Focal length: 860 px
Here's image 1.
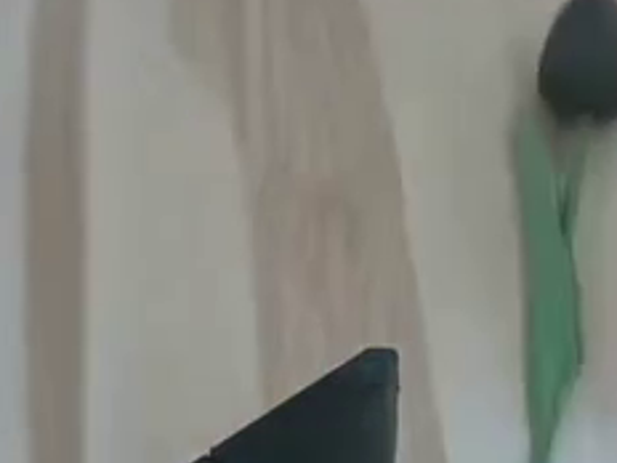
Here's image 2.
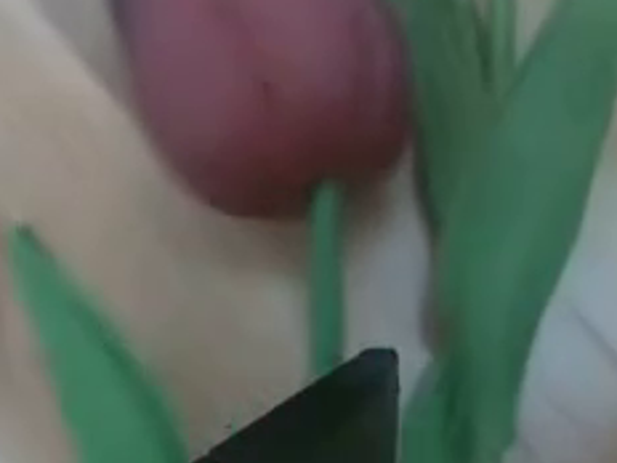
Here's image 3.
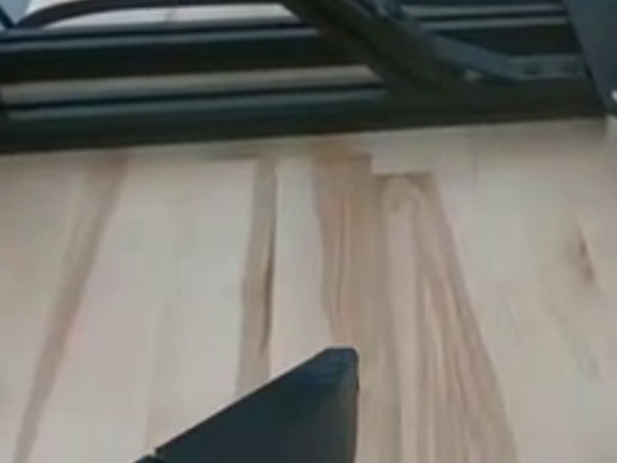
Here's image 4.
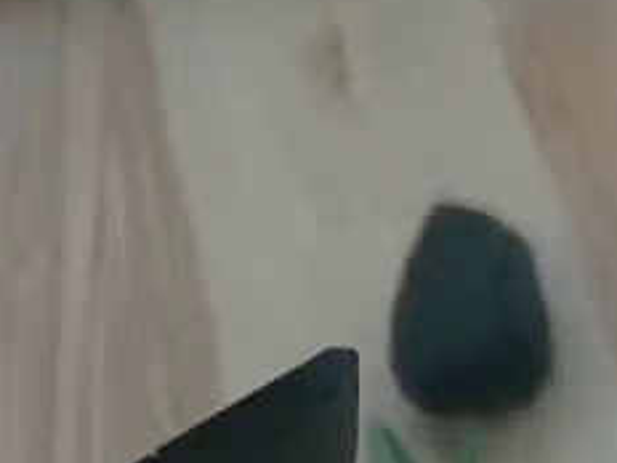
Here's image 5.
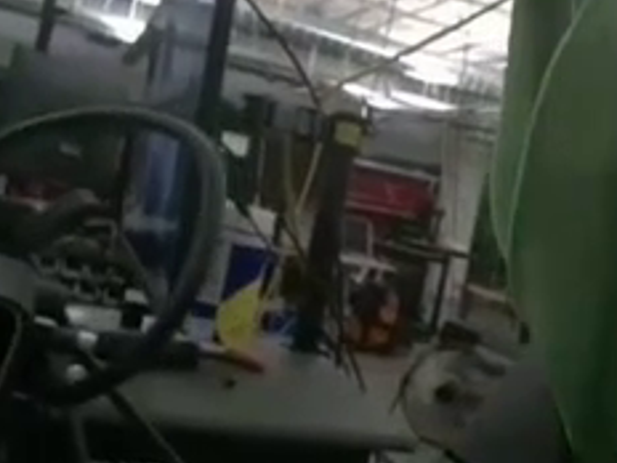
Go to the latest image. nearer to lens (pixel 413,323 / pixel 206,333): Pixel 206,333
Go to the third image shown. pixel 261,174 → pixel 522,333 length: 14.6 cm
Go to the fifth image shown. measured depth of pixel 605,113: 7.6 cm
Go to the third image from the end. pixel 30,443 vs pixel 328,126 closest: Pixel 30,443
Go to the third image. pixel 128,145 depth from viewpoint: 43.1 cm
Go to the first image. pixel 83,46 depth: 27.7 cm
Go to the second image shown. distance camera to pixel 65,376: 13.1 cm
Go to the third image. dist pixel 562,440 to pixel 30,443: 18.7 cm
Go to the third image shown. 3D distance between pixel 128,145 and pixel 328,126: 9.3 cm
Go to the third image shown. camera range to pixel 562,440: 29.7 cm
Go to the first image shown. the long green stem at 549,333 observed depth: 24.0 cm
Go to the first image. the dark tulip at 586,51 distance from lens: 25.4 cm
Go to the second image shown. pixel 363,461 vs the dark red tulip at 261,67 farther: The dark red tulip at 261,67
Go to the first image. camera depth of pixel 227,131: 26.6 cm
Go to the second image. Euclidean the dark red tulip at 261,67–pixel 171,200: 3.3 cm
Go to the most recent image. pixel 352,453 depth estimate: 97.0 cm
